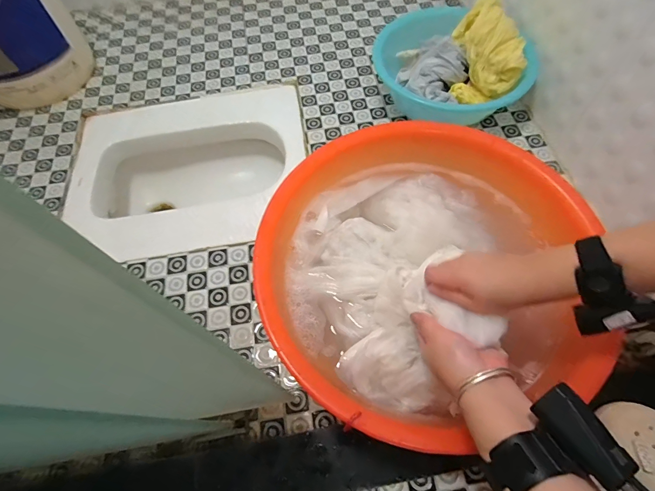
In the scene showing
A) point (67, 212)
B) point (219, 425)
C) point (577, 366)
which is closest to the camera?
point (577, 366)

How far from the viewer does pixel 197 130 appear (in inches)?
32.14

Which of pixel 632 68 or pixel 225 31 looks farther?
pixel 225 31

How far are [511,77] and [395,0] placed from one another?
489 millimetres

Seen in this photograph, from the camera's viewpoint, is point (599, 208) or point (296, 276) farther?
point (599, 208)

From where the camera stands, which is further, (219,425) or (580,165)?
(580,165)

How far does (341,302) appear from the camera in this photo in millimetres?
519

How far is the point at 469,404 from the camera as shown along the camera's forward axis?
32.6cm

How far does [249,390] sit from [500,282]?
0.376 meters

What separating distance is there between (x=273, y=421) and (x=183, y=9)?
42.07 inches

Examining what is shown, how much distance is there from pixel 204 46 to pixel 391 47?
1.604 feet

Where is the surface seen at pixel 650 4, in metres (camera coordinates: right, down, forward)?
(0.434, -0.324, 0.478)

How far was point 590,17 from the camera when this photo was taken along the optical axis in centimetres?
57.4

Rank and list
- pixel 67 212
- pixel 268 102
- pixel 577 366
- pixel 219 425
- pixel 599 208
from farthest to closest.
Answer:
pixel 268 102, pixel 67 212, pixel 599 208, pixel 219 425, pixel 577 366

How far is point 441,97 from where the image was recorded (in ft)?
2.342

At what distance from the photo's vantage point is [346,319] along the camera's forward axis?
0.505m

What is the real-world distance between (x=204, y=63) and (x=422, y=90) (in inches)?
21.83

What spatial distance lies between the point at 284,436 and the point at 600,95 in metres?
0.737

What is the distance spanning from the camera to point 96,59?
925 millimetres

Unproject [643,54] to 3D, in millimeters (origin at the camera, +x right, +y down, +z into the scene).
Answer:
(448, -271, 504)

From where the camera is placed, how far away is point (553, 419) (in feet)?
0.922

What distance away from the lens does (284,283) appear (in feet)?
1.697

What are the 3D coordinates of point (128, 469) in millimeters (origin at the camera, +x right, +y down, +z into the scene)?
(-272, 307, 486)
